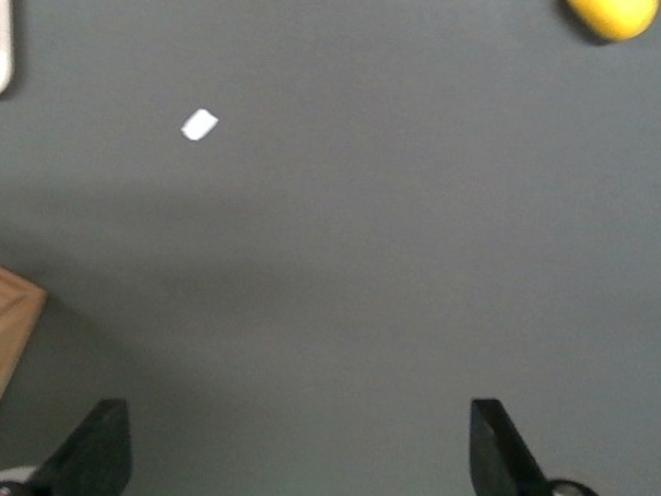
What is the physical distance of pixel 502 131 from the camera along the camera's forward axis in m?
0.509

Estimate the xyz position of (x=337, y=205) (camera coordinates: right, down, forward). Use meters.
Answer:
(0.006, -0.040, 0.535)

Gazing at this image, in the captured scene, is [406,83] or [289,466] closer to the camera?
[406,83]

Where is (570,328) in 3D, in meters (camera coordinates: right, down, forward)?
(0.235, 0.078, 0.571)

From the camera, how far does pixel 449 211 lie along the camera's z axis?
1.752 feet

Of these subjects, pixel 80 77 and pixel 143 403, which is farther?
pixel 143 403

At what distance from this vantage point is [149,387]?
604 millimetres

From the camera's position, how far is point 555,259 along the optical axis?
548 mm

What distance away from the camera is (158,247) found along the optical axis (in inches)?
21.83

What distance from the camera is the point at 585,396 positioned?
0.596 m

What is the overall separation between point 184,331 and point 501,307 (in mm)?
312

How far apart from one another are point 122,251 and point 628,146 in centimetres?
47.9

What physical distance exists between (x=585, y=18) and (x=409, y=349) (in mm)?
337

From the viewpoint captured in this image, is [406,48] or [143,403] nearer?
[406,48]

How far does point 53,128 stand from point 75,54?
71mm

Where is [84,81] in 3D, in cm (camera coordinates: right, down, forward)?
(-22.1, -14.9, 50.9)

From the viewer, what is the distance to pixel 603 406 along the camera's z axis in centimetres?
60.1

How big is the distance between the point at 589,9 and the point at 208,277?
1.340 ft

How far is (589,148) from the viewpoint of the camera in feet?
1.680

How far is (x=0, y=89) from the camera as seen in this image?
0.509 meters

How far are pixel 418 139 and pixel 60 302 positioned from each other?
0.383 metres
